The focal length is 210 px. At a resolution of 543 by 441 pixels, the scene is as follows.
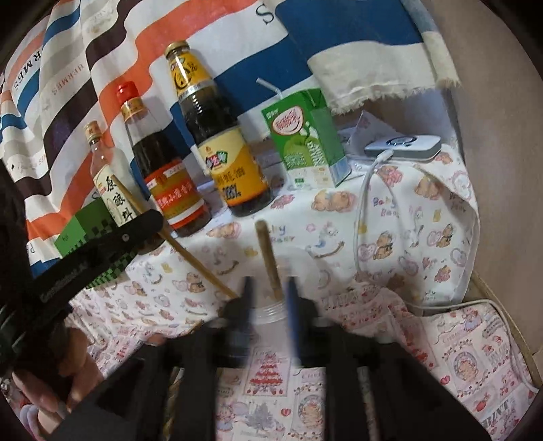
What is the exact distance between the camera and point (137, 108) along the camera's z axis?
0.209 metres

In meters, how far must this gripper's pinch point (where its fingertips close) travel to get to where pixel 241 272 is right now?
0.142

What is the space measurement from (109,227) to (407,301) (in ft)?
1.631

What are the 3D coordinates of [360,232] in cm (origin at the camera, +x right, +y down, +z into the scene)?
(10.3, 0.4, 22.1)

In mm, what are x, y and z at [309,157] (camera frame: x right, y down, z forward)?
(42, -76, 210)

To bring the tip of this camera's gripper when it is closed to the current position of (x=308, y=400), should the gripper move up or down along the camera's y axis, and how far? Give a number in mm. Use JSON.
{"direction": "down", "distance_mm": 134}

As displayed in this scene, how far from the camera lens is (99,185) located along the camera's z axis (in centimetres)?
25.0

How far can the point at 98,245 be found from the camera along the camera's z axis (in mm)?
83

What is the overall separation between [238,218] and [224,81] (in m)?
0.179

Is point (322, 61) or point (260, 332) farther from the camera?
point (260, 332)

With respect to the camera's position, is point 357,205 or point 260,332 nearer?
point 260,332

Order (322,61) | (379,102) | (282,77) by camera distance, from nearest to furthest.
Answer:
(322,61) → (282,77) → (379,102)

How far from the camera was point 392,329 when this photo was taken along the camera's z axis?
6.80 inches

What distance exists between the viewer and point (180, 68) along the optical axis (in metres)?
0.168

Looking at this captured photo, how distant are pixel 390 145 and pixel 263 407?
326mm

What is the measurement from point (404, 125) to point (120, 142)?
45.0 cm

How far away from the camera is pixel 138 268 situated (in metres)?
0.284

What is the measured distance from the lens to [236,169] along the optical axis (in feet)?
0.714

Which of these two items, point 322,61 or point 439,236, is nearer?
point 322,61

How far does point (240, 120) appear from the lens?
0.248 metres

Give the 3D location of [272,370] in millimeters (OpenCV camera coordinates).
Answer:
(2, 165, 202)

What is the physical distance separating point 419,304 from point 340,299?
134 millimetres

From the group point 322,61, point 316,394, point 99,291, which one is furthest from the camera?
point 99,291

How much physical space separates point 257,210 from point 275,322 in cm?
12.9

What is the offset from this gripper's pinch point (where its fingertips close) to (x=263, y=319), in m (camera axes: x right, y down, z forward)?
(-0.007, 0.040, 0.034)

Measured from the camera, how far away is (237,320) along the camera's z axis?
0.256ft

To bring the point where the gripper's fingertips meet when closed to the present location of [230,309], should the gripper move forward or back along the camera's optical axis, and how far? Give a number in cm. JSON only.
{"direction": "back", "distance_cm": 4.3}
